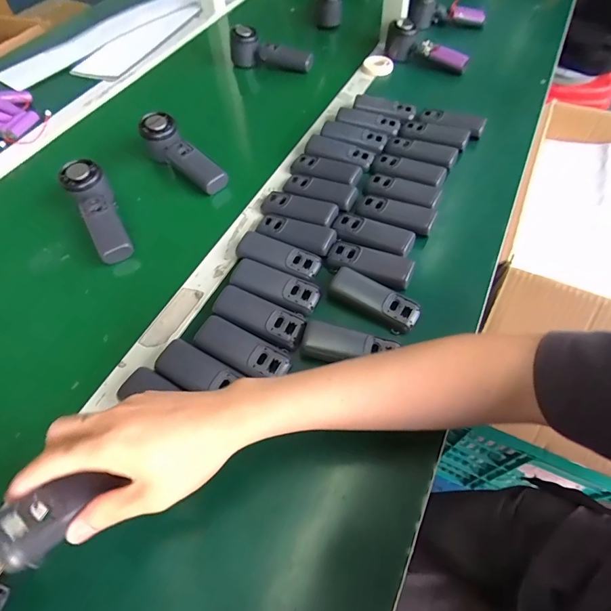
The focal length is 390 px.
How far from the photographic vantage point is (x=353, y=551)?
47.1 cm

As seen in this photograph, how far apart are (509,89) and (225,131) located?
2.474 feet

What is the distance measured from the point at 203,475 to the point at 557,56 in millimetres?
1341

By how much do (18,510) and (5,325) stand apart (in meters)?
0.673

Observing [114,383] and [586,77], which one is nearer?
[114,383]

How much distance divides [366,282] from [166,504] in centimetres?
30.6

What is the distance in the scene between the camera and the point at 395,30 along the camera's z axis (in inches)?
28.22

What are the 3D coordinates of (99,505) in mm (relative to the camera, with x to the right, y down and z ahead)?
(-141, 137, 269)

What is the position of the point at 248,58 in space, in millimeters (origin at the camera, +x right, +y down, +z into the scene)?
(-112, -483, 770)

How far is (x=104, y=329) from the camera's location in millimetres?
873

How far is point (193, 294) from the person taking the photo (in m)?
0.476

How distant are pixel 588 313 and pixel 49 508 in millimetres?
577

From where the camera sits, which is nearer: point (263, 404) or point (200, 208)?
point (263, 404)

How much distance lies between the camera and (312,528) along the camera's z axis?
479 mm

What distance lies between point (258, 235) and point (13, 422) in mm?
709

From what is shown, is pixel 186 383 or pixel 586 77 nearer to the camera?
pixel 186 383

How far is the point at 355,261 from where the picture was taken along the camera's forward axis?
0.475 m

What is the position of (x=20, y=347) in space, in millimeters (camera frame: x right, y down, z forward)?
(-586, 86, 810)

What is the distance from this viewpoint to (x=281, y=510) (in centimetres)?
48.1

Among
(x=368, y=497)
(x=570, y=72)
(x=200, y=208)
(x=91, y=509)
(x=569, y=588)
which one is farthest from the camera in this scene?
(x=570, y=72)

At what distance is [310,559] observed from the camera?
462 mm

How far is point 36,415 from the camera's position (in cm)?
84.0

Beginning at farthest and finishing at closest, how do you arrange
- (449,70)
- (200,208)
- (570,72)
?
(570,72)
(449,70)
(200,208)
